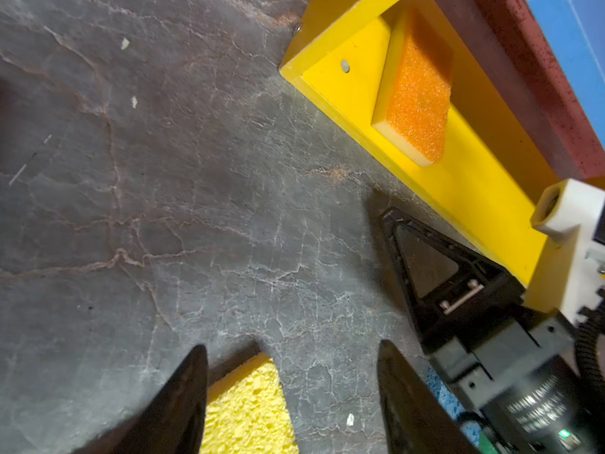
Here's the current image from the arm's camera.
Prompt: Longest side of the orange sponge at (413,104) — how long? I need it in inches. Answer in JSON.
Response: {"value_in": 4.7}

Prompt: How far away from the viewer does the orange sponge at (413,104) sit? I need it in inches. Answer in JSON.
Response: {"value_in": 9.7}

